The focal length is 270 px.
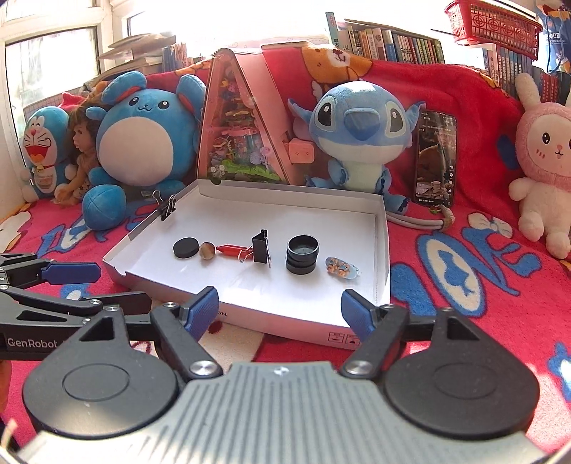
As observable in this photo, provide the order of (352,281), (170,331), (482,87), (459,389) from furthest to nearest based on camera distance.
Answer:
(482,87) → (352,281) → (170,331) → (459,389)

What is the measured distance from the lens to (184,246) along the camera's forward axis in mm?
318

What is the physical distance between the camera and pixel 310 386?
0.049 meters

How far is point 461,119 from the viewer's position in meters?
0.358

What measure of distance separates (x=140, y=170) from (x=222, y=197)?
0.503 ft

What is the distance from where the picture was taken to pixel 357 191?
366mm

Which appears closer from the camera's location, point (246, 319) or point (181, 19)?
point (246, 319)

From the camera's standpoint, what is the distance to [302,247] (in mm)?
295

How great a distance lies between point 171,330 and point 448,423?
7.5 cm

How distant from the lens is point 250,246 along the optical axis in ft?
1.073

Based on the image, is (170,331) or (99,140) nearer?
(170,331)

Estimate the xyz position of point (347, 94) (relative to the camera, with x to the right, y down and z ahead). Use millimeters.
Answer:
(86, -179, 319)

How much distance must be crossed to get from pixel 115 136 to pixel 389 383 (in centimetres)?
48.0

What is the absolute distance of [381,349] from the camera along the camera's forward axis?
0.063 m

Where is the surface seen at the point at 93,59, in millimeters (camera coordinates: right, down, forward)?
(-656, -582, 603)

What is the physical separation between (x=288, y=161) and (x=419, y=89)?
26.6 cm

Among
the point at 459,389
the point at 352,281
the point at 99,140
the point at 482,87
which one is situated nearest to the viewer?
the point at 459,389

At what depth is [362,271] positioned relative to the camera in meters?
0.283

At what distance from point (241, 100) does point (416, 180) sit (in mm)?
311

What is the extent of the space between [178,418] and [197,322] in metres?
0.061

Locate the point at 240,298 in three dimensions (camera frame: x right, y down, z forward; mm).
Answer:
(-43, 72, 260)

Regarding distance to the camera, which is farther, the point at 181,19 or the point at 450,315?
the point at 181,19

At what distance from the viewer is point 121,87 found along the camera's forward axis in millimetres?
351
